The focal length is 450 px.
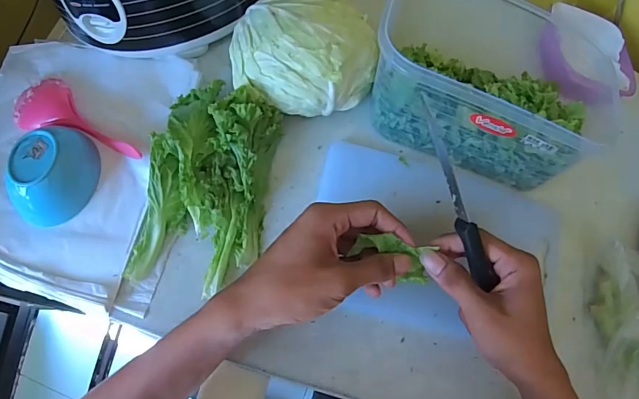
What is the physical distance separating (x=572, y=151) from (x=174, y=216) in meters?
0.350

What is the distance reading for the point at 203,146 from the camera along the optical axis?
37.1 cm

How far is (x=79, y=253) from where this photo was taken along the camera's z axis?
370 mm

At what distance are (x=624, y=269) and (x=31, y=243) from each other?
1.876 ft

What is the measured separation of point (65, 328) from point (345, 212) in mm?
1410

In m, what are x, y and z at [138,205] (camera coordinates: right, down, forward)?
(-0.164, 0.001, 0.388)

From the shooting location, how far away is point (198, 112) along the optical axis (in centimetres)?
38.1

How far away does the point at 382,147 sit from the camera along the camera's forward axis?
16.76 inches

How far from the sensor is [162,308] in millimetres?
363

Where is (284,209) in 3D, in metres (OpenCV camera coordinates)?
(-0.031, 0.009, 0.399)

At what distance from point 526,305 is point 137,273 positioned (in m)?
0.312

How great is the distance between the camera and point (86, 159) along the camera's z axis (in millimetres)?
395

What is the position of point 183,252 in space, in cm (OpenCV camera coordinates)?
(-11.8, 4.4, 37.9)

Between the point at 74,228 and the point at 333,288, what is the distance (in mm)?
256

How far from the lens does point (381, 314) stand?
375 millimetres

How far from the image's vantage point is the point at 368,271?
302 mm

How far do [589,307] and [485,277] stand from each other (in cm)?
17.5

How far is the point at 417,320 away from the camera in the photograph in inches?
14.63
